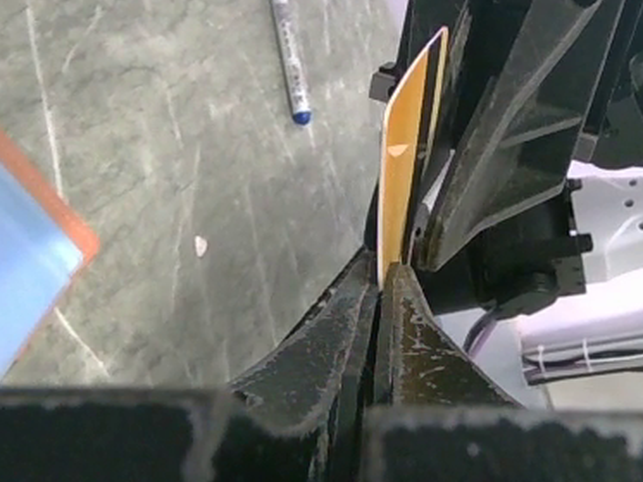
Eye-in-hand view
Report the depth value at the spot at pixel column 304, row 147. Tell me briefly.
Answer:
Approximately 459 mm.
The spot at pixel column 169, row 259 — depth? Tell me briefly.
Answer:
Somewhere near 324 mm.
Length of the straight line joining the spot at pixel column 83, row 339 and the spot at pixel column 505, row 283? Tell me briefly.
Answer:
Roughly 283 mm in a straight line.
Distance of the spot at pixel column 521, row 284 from the lens? Tell me briefly.
Answer:
Depth: 444 mm.
